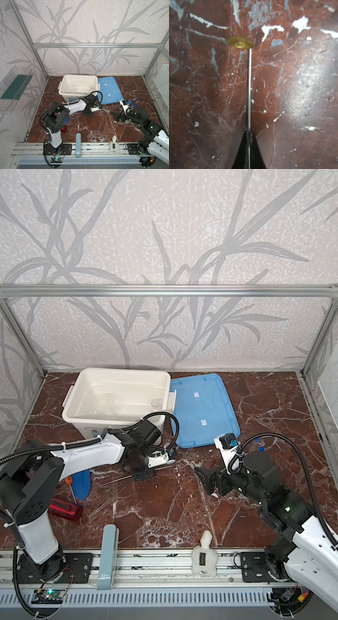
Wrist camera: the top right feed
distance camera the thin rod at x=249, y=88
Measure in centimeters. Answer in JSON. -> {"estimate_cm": 8.4}
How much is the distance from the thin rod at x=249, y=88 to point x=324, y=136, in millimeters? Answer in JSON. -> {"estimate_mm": 81}
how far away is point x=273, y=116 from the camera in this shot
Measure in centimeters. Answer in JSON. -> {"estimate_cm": 9.0}
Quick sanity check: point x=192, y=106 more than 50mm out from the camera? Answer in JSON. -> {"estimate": true}
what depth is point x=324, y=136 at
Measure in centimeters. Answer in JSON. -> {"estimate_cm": 9.1}
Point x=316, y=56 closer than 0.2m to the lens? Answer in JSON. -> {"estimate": true}
